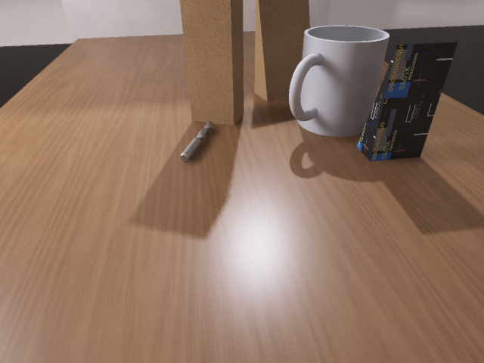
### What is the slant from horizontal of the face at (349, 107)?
90°

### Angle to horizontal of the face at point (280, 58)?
76°

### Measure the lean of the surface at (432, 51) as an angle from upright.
0°

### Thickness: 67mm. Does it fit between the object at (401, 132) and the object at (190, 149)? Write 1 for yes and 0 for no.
1

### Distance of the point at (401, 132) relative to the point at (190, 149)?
176mm

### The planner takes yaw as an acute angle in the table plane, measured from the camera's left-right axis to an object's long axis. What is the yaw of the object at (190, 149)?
75°

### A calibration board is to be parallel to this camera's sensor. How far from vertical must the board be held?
34°

